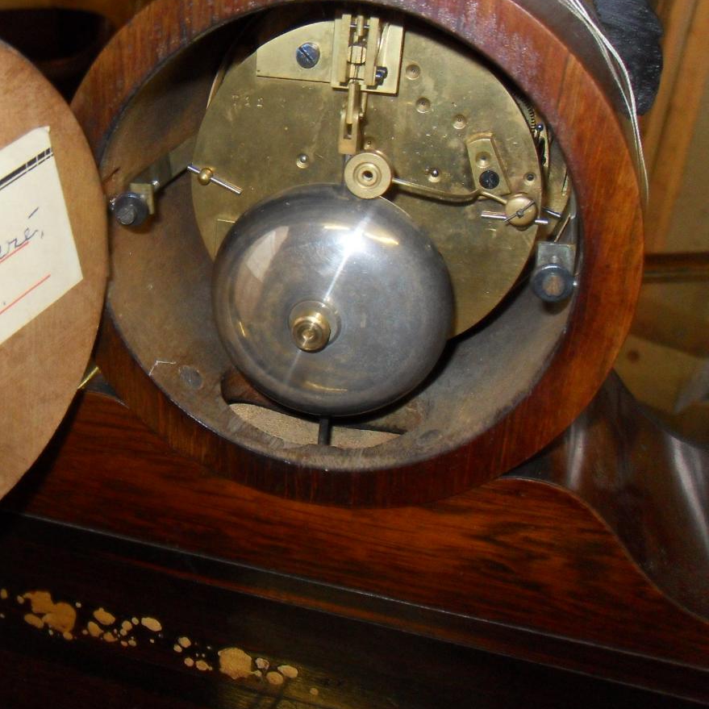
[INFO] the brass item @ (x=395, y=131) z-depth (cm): 35.3
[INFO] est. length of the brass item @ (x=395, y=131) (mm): 88
